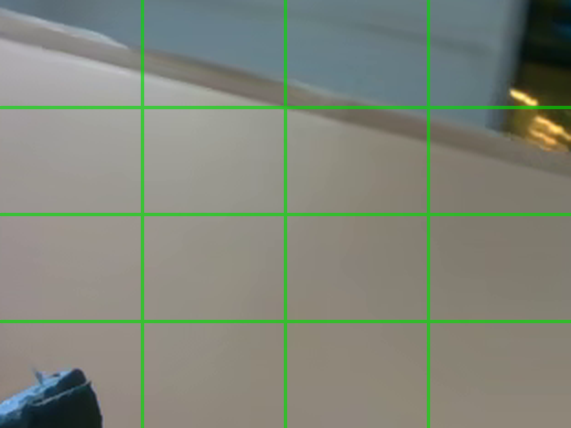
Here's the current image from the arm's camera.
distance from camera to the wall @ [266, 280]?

0.77 metres.

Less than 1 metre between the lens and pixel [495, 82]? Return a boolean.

False

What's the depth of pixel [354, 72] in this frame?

It's roughly 2.62 metres from the lens.

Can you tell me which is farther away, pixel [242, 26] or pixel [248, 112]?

The more distant is pixel [242, 26].

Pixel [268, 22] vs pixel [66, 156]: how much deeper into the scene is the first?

1.92 metres.

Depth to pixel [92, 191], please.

That's 0.80 metres.

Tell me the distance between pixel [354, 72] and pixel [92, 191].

Close to 2.00 metres.

